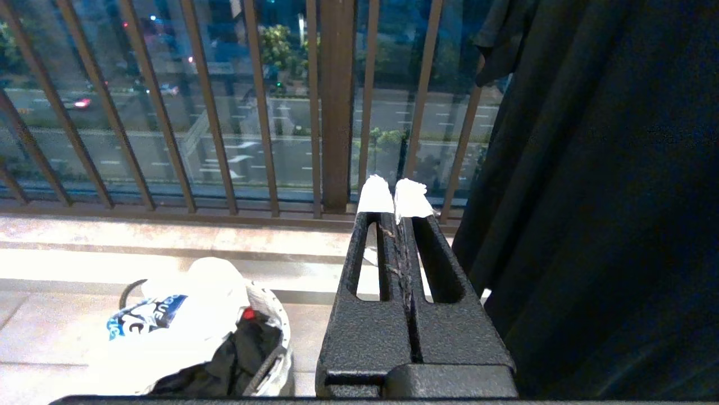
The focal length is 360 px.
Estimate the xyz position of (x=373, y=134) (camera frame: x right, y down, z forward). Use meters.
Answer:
(0.023, -0.188, 0.951)

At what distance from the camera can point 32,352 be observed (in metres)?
1.085

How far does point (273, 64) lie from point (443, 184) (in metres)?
0.569

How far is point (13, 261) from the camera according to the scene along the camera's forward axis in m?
1.186

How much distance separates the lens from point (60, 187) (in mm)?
1067

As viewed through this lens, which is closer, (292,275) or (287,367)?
(287,367)

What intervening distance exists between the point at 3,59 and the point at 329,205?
849mm

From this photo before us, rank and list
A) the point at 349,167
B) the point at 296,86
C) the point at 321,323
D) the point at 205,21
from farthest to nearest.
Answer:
the point at 321,323, the point at 349,167, the point at 296,86, the point at 205,21

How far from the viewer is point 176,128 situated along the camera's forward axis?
95.3 centimetres

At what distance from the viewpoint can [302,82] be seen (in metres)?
0.867

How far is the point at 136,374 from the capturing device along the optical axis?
691 millimetres

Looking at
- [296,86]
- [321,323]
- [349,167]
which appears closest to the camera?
[296,86]

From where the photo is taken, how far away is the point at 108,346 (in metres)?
0.723

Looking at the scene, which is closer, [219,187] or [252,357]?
[252,357]

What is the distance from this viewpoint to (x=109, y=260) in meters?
1.178

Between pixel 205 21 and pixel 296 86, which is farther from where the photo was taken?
pixel 296 86

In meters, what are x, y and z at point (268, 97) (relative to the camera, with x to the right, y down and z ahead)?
(-0.234, -0.267, 0.886)

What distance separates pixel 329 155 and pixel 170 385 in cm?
63.5

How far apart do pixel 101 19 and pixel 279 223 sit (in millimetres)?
645

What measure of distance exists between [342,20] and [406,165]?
0.415 metres

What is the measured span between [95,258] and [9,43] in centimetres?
65.9

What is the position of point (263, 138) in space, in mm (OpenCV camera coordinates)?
(-259, -175, 929)

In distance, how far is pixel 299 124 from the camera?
0.950 m
